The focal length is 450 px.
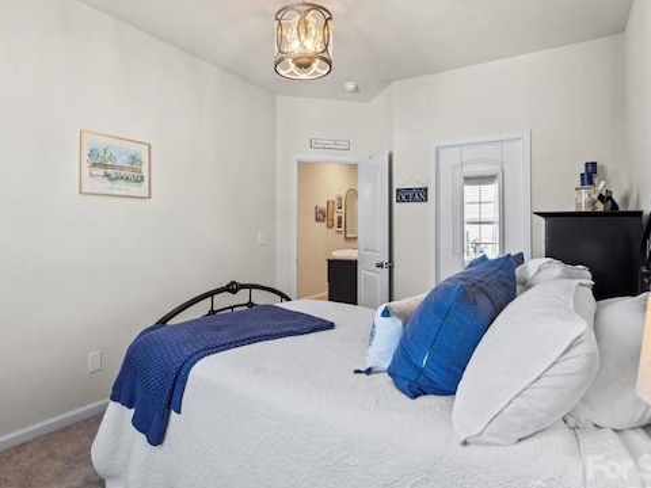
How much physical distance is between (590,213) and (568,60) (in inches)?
68.1

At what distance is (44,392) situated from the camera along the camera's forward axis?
2587 millimetres

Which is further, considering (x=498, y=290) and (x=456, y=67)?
(x=456, y=67)

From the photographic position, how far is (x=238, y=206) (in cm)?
410

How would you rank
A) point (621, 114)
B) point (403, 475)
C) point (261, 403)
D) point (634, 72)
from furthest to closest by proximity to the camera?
point (621, 114) > point (634, 72) > point (261, 403) > point (403, 475)

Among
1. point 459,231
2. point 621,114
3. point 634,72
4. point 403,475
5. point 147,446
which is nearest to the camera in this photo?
point 403,475

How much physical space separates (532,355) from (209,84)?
3461mm

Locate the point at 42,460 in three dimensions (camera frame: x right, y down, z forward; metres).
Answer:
(-1.50, 1.15, 2.28)

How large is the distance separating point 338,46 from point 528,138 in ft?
5.58

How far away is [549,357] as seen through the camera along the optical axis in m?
1.08

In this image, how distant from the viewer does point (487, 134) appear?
3932mm

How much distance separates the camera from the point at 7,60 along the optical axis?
2385 mm

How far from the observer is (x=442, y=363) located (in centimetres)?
139

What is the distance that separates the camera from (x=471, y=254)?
13.3 ft

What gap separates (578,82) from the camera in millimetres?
3585

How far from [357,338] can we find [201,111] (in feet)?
8.23

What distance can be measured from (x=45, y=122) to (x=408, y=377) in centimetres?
253

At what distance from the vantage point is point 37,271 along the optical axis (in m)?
2.54

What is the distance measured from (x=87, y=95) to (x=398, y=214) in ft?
9.23

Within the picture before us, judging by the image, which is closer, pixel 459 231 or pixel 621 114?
pixel 621 114

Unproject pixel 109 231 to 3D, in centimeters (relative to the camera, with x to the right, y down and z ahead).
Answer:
(-148, -9, 297)

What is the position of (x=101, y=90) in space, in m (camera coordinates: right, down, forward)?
(-1.50, -1.03, 2.90)

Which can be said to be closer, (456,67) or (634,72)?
(634,72)
